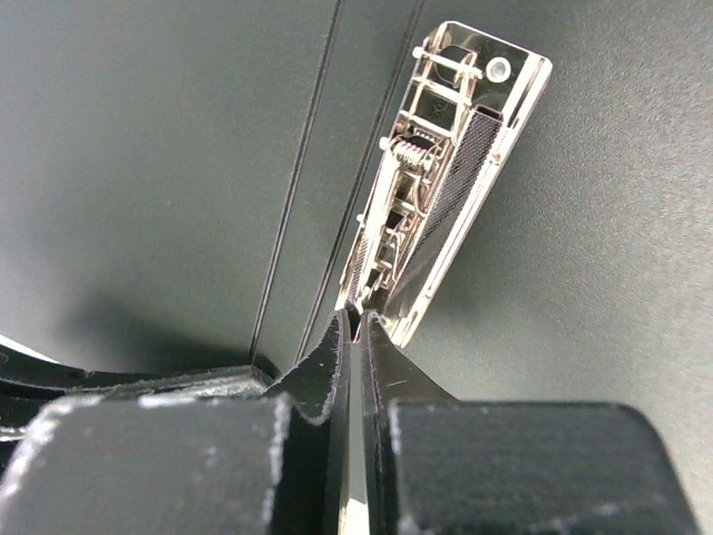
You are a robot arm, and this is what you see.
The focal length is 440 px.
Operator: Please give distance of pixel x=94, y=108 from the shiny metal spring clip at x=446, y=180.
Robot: about 124 millimetres
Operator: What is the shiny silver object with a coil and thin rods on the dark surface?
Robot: A metal spring clip
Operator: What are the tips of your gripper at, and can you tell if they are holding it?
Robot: They are at one end of the shiny metal piece, but it isn't clear whether they are holding it.
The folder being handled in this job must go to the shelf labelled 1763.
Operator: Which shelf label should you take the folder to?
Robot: You should take it to the shelf labelled 1763.
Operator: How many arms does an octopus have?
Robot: Eight arms
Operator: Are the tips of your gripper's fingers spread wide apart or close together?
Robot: The fingertips are close together.
